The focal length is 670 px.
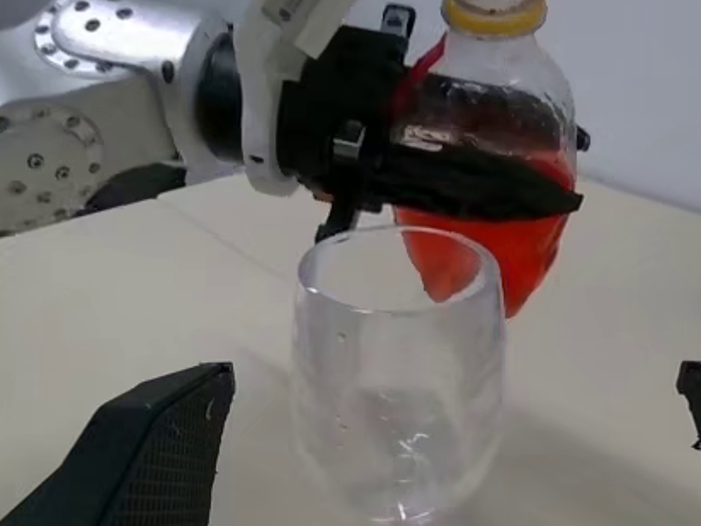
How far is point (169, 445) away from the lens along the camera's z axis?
76 millimetres

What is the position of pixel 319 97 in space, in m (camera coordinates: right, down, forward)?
(-0.010, -0.056, 0.236)

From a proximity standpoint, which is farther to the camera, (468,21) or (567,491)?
(567,491)

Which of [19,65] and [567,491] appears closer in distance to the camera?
[19,65]

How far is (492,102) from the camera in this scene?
0.732 ft

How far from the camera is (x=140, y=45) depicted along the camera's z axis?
0.254 metres

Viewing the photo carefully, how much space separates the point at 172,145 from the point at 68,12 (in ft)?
0.191

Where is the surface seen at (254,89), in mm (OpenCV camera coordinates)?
(-32, -59, 236)

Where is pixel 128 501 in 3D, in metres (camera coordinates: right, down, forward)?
(-0.022, 0.023, 0.065)

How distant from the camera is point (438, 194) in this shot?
0.235 meters

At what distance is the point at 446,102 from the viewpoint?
0.227 meters

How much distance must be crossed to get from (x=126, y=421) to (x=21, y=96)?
19.8cm

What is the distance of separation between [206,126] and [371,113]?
7.0 centimetres

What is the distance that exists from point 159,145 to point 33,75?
48 mm

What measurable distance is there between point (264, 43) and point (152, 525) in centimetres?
18.3

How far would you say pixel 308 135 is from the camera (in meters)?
0.241

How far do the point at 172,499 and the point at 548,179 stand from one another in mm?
185

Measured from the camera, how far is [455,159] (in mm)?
228

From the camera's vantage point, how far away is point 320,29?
21.4 centimetres

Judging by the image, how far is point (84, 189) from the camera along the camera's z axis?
10.42 inches
